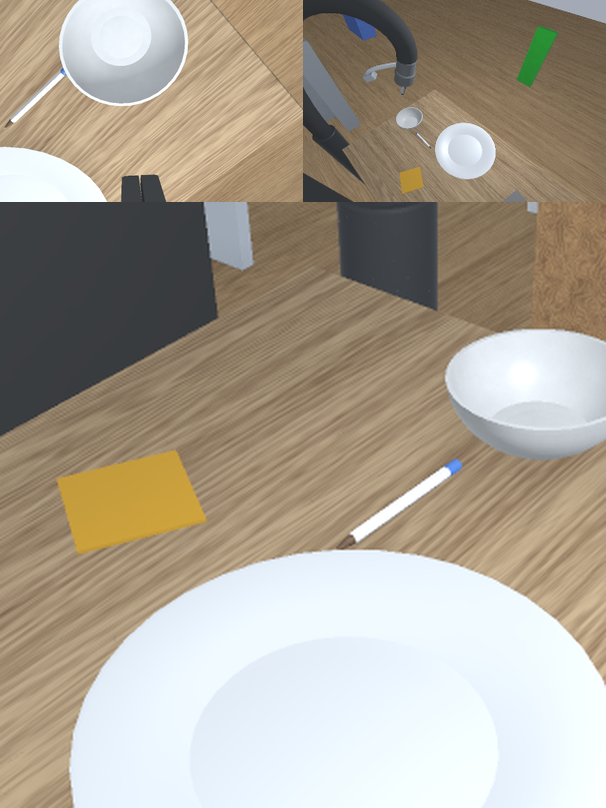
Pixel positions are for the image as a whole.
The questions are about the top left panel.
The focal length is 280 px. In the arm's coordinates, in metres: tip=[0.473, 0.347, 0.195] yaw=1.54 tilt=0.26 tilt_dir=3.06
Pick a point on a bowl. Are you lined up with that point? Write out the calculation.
Bowl: at (123, 44)
Going straight down, the gripper lands at: (114, 38)
Error right in the picture ≈ 0.009 m
Error up in the picture ≈ -0.007 m
Picture right, in the arm's axes = (cos(yaw), sin(yaw)) = (cos(1.54), sin(1.54)) = (0.031, 1.000)
Picture up, in the arm's axes = (-sin(yaw), cos(yaw)) = (-1.000, 0.031)
Move = error right × picture right + error up × picture up = 0.009 × (0.031, 1.000) + (-0.007) × (-1.000, 0.031) = (0.007, 0.009) m
Goal = tip + move = (0.473, 0.347) + (0.007, 0.009) = (0.480, 0.356) m
Distance to move = √(0.007² + 0.009²) = 0.011 m
Lined up (within 0.02 m)? 0.011 < 0.02, so yes
